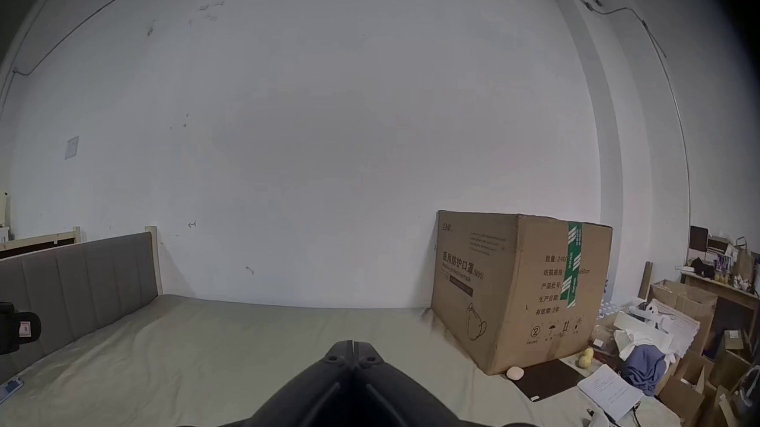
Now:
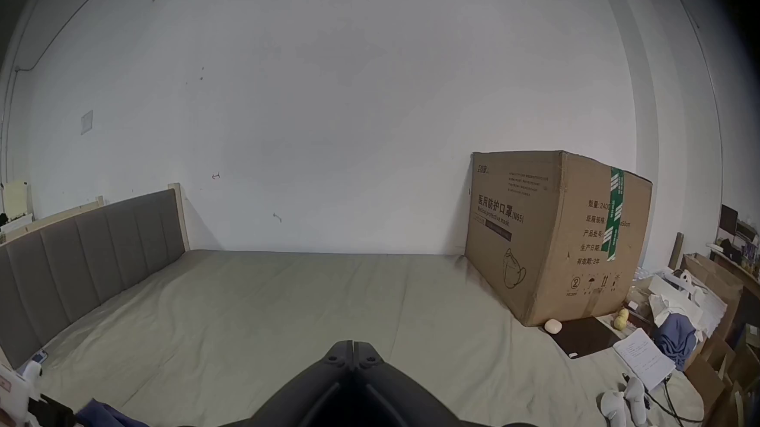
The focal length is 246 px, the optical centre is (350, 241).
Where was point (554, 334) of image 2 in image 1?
[516, 380]
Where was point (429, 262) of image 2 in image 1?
[396, 316]
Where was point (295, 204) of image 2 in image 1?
[267, 258]
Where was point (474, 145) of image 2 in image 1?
[439, 204]
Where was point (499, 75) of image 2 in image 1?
[466, 135]
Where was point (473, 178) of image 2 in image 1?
[438, 235]
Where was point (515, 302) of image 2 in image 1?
[478, 353]
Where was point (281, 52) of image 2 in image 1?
[262, 108]
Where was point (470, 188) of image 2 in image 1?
[435, 244]
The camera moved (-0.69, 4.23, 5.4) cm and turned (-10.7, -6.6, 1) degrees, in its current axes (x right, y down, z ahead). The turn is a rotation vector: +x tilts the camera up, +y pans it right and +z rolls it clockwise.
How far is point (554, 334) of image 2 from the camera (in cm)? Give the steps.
Same point in image 1: (516, 380)
Lens distortion: too large to triangulate
Estimated depth ≈ 51.4 cm
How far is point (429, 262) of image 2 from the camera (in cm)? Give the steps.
Same point in image 1: (396, 316)
Lens distortion: small
Without the rotation = (396, 316) rotated by (10.7, 6.6, -1) degrees = (425, 268)
Shift in y = 268 − 262 = 6 px, too small to triangulate
Estimated depth ≈ 104.6 cm
